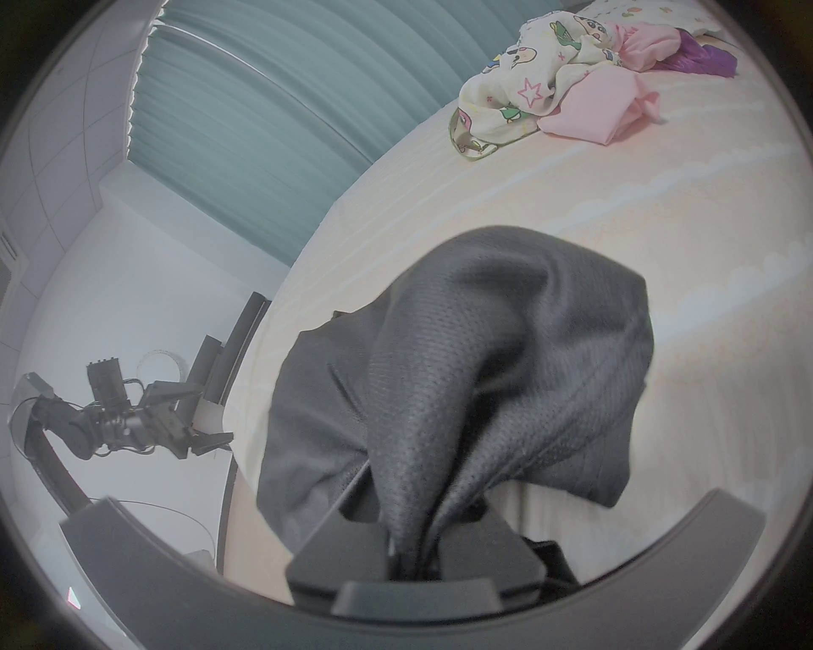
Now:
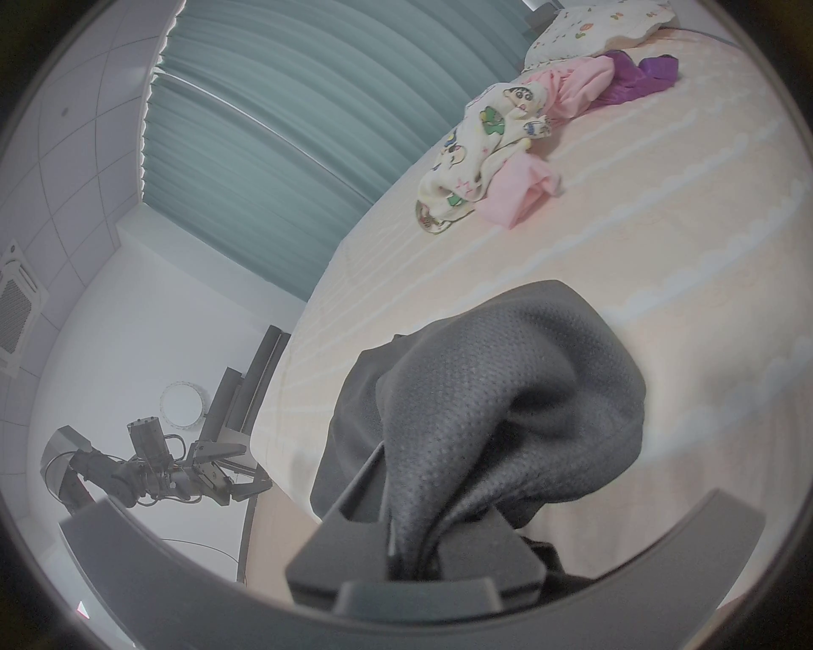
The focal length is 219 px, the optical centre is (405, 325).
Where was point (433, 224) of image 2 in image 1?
[471, 148]
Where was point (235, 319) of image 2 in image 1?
[217, 284]
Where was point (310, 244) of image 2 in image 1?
[301, 206]
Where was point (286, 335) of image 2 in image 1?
[268, 302]
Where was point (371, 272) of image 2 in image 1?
[373, 217]
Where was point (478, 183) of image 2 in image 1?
[551, 91]
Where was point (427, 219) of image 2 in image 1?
[464, 140]
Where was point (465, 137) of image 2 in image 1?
[533, 41]
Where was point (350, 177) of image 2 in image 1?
[351, 135]
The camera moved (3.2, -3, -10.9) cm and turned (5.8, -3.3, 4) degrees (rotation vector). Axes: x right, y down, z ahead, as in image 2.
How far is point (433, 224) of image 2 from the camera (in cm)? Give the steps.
Same point in image 1: (471, 148)
Lens distortion: too large to triangulate
Estimated depth ≈ 33.0 cm
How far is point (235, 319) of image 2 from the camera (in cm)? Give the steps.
Same point in image 1: (217, 284)
Lens distortion: too large to triangulate
Estimated depth ≈ 220.2 cm
